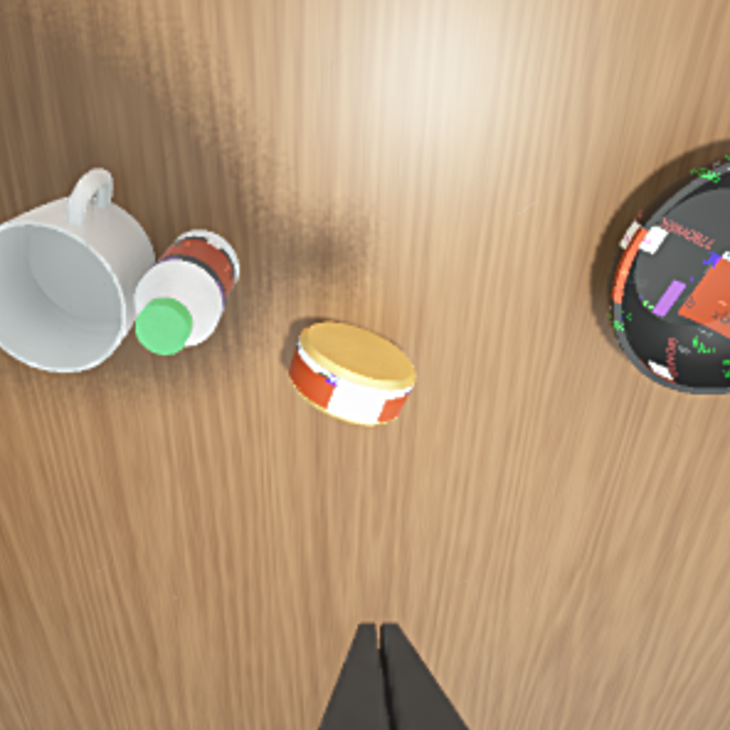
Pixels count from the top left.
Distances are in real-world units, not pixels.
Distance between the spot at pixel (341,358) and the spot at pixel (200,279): 102mm
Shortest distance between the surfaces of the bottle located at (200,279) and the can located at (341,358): 53mm
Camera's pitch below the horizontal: 64°
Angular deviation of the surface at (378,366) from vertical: 0°
